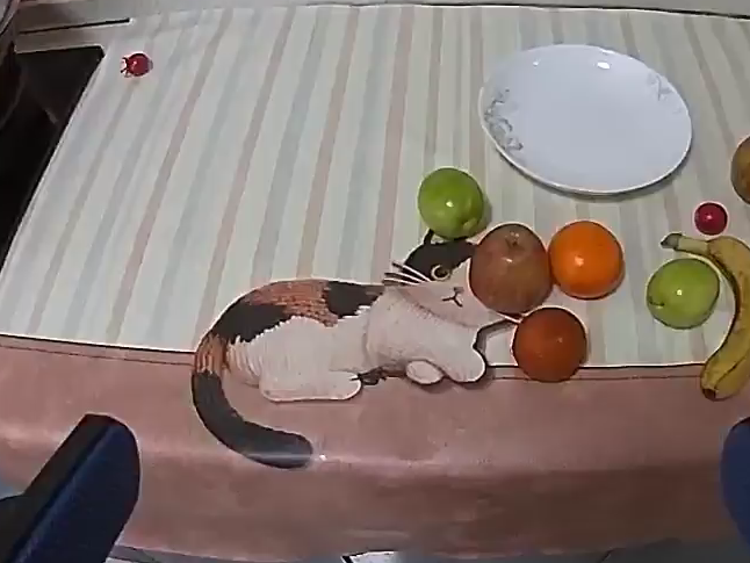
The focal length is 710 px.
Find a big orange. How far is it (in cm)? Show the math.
Location: (585, 258)
Edges: (581, 221), (592, 298)
Size in pixels = √((592 - 581)² + (298 - 221)²) = 78 px
Physical size ≈ 6.1 cm
Distance from the camera = focal length · physical size / size in pixels = 710 · 6.1 / 78 = 55.5 cm
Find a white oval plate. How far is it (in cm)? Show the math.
Location: (585, 122)
Edges: (481, 95), (690, 144)
Size in pixels = √((690 - 481)² + (144 - 95)²) = 215 px
Physical size ≈ 20.6 cm
Distance from the camera = focal length · physical size / size in pixels = 710 · 20.6 / 215 = 68.0 cm
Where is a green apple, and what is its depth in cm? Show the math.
Location: (683, 295)
Edges: (666, 324), (698, 259)
Size in pixels = √((698 - 666)² + (324 - 259)²) = 72 px
Physical size ≈ 5.6 cm
Distance from the camera = focal length · physical size / size in pixels = 710 · 5.6 / 72 = 55.2 cm
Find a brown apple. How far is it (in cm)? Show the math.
Location: (509, 274)
Edges: (510, 224), (510, 315)
Size in pixels = 315 - 224 = 91 px
Physical size ≈ 6.8 cm
Distance from the camera = focal length · physical size / size in pixels = 710 · 6.8 / 91 = 53.1 cm
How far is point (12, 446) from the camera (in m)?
0.49
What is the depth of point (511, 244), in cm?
52.4
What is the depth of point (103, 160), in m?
0.67
